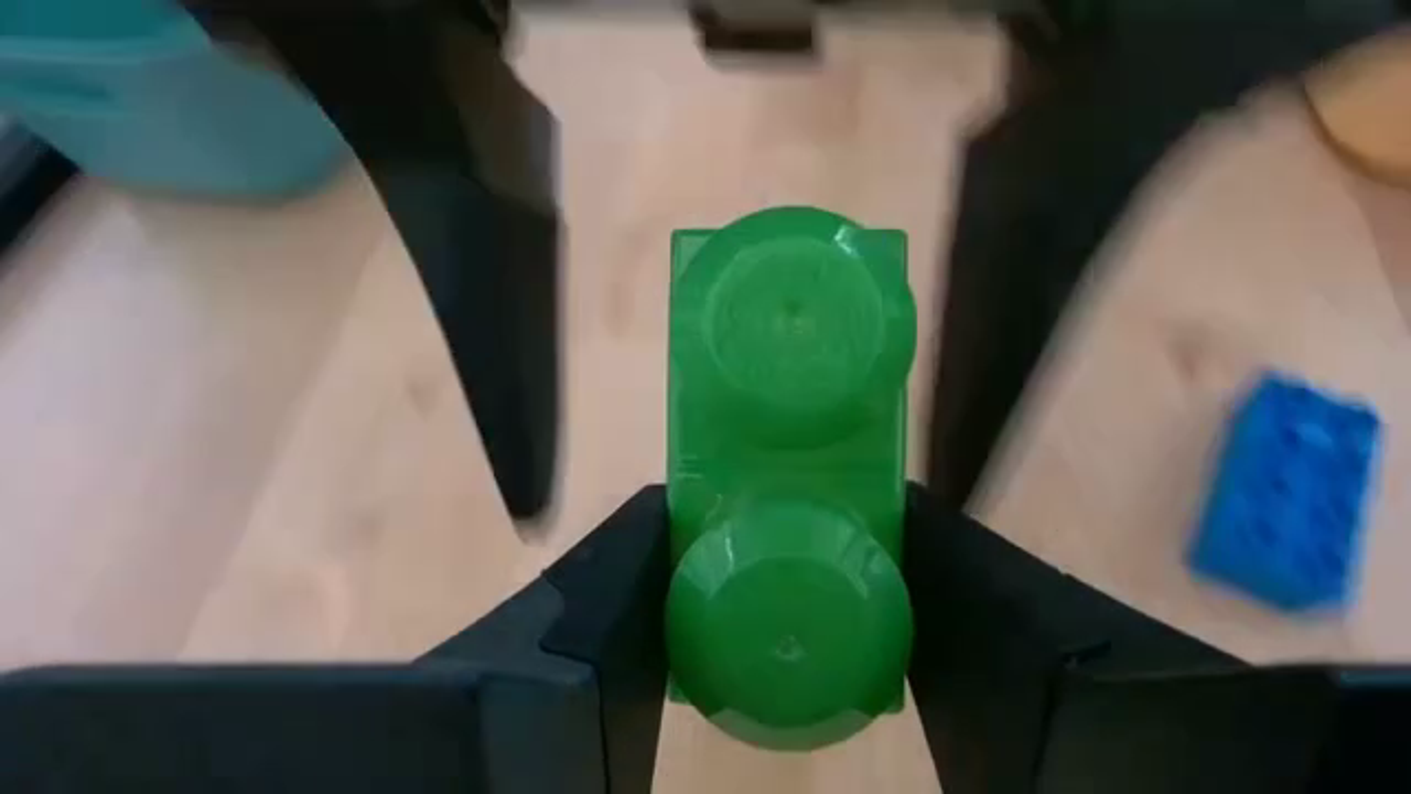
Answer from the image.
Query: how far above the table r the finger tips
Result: 10.4 centimetres
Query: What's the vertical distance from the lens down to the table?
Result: 20.9 centimetres
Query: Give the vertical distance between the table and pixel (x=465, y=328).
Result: 12.9 centimetres
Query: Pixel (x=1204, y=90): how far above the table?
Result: 15.4 centimetres
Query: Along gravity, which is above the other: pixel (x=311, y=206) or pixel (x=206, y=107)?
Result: pixel (x=206, y=107)
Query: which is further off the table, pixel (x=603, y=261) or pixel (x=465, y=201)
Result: pixel (x=465, y=201)
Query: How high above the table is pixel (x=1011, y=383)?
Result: 12.3 centimetres
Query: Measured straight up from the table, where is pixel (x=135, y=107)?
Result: 5.7 centimetres
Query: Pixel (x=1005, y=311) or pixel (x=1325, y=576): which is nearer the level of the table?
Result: pixel (x=1325, y=576)
